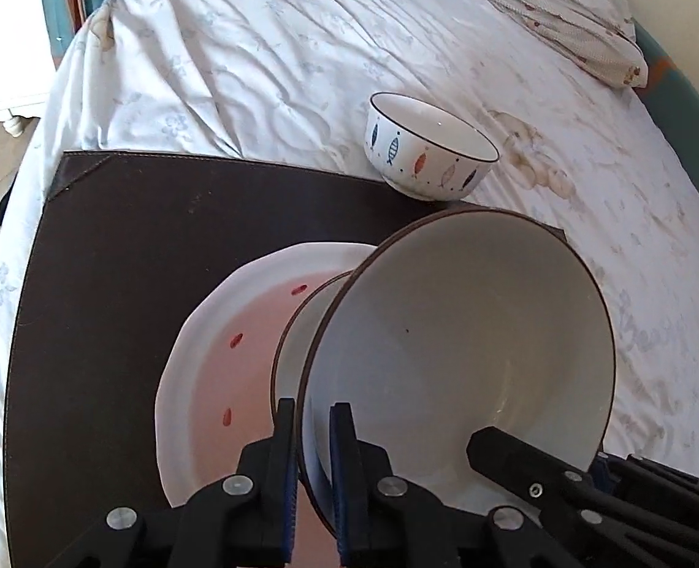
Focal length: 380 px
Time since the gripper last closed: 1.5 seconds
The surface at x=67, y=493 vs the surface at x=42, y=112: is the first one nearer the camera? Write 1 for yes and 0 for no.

1

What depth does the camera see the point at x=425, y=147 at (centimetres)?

The point at x=425, y=147 sits about 24.7 cm away.

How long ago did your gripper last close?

1.5 seconds ago

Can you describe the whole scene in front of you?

My black gripper is at the rim of a large white bowl with a brown edge, held tilted over a pink plate with red marks and another brown-rimmed dish. These are over a dark brown mat on a rumpled white patterned sheet. A smaller white bowl decorated with colourful fish sits at the far edge of the mat.

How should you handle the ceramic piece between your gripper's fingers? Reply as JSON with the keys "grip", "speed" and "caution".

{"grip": "firm but gentle on the rim", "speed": "slow", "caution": "avoid knocking it against the other dishes, as it could chip or break"}

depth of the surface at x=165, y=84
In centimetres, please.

Approximately 26.8 cm.

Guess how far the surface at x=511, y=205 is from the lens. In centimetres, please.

That's 36.4 cm.

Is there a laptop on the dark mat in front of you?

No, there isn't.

